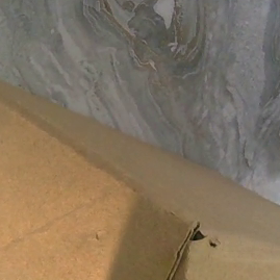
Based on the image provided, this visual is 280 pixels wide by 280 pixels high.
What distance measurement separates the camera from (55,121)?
5.60 inches

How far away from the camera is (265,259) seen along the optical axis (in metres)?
0.116

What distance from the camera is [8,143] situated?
13.6 centimetres

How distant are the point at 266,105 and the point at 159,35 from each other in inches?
7.39

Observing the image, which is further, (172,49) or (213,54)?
(213,54)

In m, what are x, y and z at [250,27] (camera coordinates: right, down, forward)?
(0.095, -0.097, 0.359)

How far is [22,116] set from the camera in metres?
0.136

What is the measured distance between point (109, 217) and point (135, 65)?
0.623 ft

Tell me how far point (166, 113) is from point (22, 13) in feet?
0.461

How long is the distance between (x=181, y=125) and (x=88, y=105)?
99 mm

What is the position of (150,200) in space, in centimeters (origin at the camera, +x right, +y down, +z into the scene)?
(0.2, 1.4, 9.6)

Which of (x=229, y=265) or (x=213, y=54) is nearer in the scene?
(x=229, y=265)

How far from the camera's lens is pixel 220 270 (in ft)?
0.312

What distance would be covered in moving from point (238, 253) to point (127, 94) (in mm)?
194

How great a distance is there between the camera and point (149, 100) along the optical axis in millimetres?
300

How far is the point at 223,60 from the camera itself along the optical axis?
348 millimetres

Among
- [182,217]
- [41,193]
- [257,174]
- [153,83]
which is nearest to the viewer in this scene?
[182,217]

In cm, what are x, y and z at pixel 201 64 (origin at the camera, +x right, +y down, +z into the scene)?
(4.9, -5.9, 32.9)

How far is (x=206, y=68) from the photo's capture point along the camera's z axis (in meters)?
0.335

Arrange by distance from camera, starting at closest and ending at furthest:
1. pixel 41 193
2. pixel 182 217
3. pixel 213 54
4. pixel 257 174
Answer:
pixel 182 217 → pixel 41 193 → pixel 213 54 → pixel 257 174

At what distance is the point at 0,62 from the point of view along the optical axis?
21.4cm

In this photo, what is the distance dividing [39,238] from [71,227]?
0.014m
